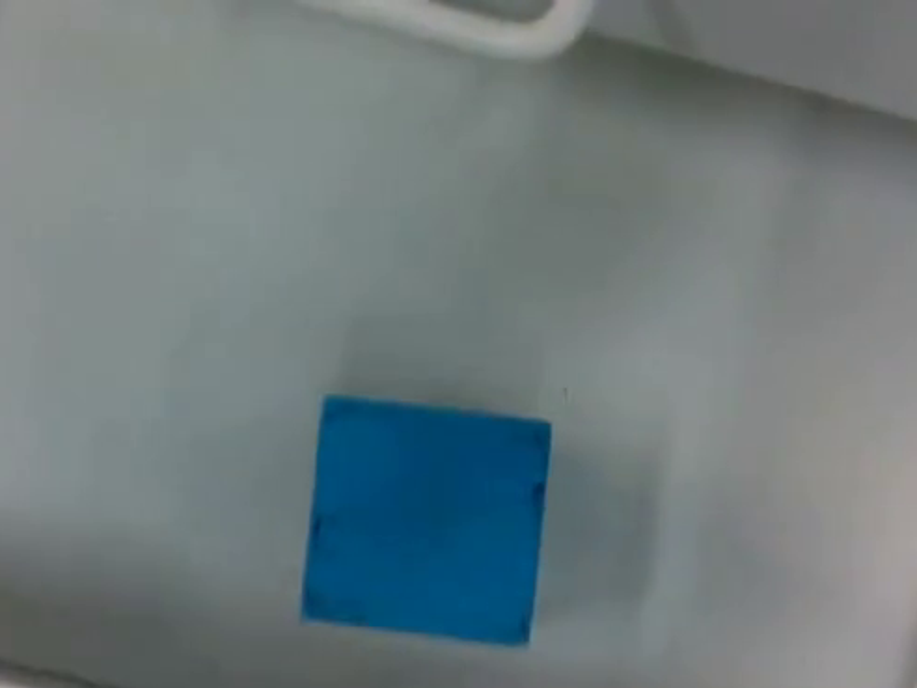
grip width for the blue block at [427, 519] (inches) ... 2
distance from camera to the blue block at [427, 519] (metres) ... 0.25
